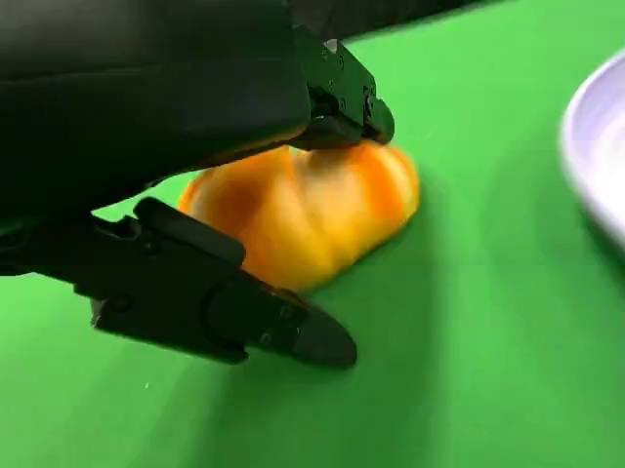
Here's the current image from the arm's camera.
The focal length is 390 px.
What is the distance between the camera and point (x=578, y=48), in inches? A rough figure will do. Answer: 9
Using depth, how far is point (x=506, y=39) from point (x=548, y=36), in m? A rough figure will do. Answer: 0.03
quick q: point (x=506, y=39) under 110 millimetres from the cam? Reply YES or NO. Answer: NO
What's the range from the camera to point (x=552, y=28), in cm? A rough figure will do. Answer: 26
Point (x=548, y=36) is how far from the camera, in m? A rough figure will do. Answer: 0.25
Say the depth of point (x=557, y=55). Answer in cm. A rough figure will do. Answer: 23
